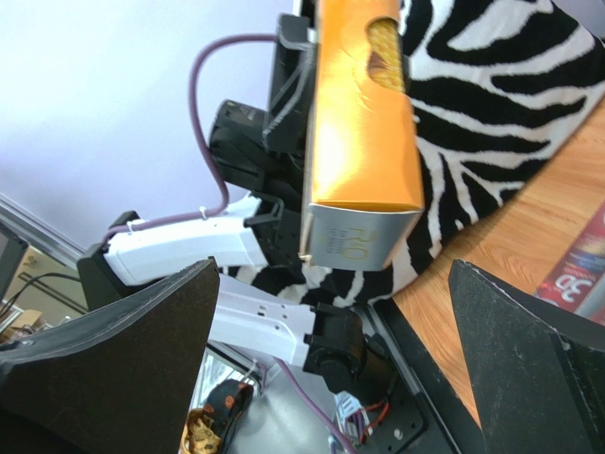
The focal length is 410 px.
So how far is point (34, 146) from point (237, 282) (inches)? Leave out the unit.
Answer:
16.2
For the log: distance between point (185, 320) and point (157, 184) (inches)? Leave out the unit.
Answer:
26.5
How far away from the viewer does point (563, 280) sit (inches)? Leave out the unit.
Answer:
15.7
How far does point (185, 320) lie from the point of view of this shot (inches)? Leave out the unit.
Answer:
4.8
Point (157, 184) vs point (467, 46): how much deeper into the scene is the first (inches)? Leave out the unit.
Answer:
7.2
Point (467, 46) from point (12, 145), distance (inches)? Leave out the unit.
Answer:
29.4
